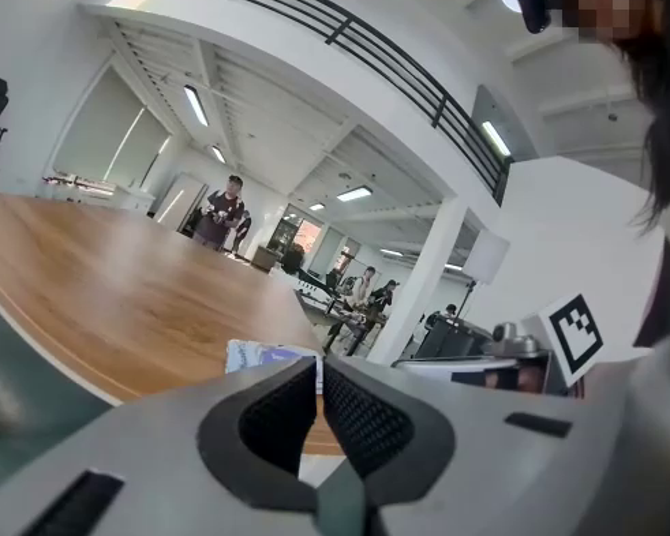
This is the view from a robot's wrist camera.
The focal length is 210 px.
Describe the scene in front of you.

You are looking past your dark gripper fingers at a wooden tabletop with a soft, light-coloured pack near its edge. Beyond it is a large white room with ceiling lights, a pillar and an upper level with a black railing, and several people are standing or working in the background. On the right there is a black-and-white marker, and part of a person is close by at the upper right.

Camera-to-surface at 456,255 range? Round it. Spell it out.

three hundred ninety-one centimetres

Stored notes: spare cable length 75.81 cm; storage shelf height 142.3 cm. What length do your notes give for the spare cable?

75.81 cm

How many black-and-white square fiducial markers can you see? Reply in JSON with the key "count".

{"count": 1}

